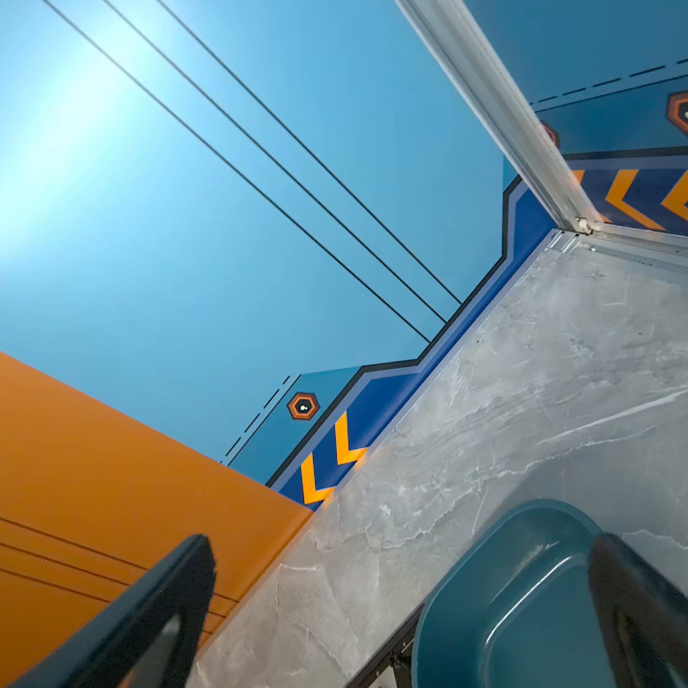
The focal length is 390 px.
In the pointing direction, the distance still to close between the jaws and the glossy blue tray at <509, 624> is 0.108 m.
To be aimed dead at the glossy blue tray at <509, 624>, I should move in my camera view down.
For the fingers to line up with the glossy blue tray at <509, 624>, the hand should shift 0.087 m right.
